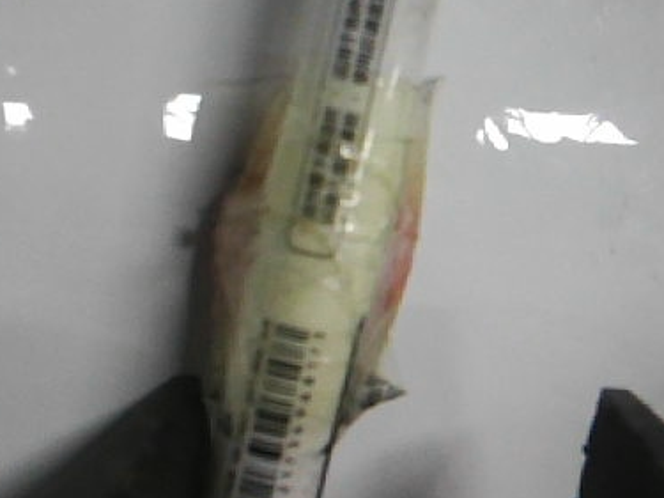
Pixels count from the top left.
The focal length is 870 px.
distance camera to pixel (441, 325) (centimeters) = 14
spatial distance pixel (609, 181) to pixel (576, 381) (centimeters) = 4
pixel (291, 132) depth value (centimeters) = 10
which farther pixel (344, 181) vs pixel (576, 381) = pixel (576, 381)
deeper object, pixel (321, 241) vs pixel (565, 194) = pixel (565, 194)
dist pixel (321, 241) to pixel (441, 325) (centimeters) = 5
